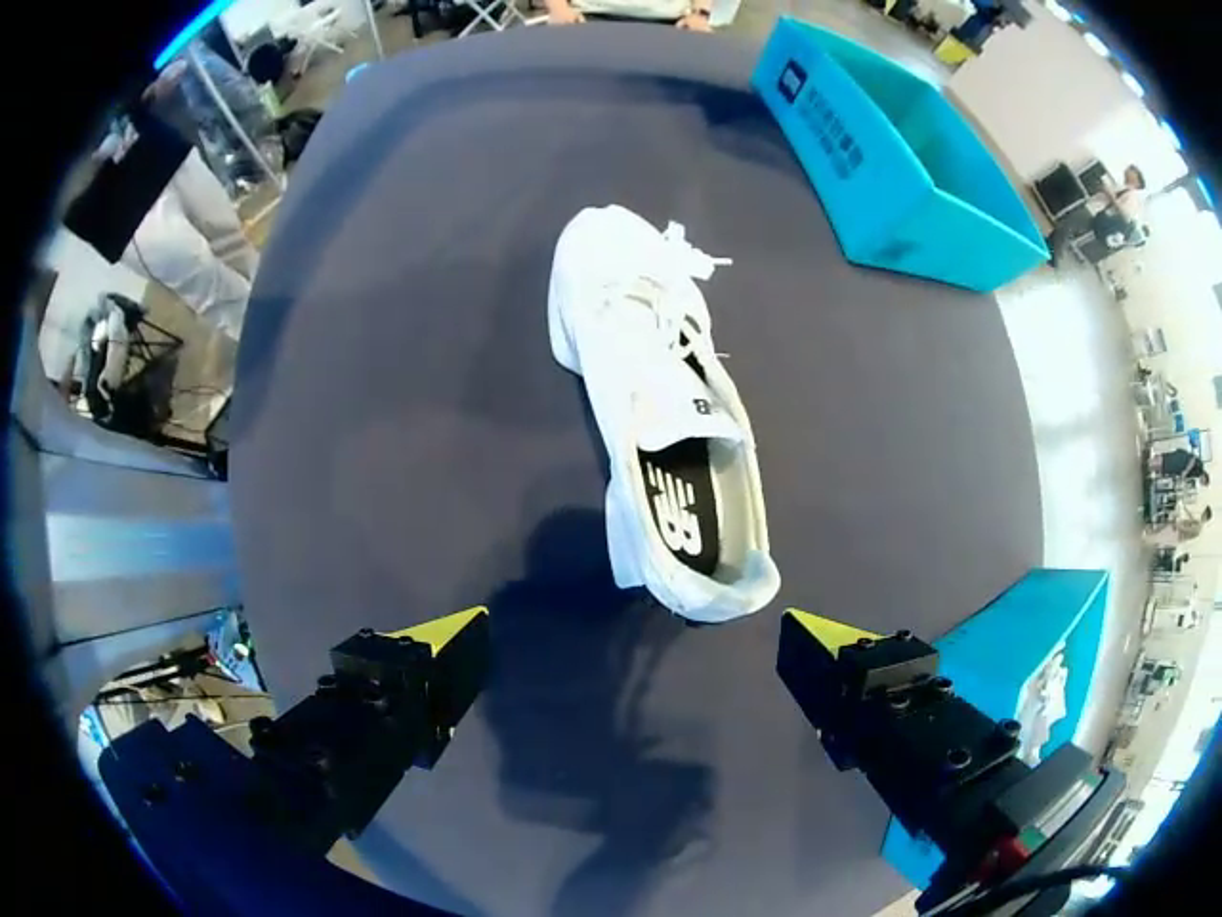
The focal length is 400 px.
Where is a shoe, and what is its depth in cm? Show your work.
Pixel: (625, 304)
Endpoints: (598, 427), (738, 397)
Span in the image = √((738 - 598)² + (427 - 397)²) = 143 px
Physical span ≈ 7.4 cm
Distance = focal length × physical span / span in the image = 400 × 7.4 / 143 = 20.7 cm
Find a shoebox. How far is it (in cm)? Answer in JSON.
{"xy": [919, 199], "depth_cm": 21.8}
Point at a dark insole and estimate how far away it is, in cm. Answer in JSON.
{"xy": [676, 472], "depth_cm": 25.3}
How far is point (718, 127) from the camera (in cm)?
33.9
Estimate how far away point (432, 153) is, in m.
0.290
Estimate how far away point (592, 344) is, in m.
0.210
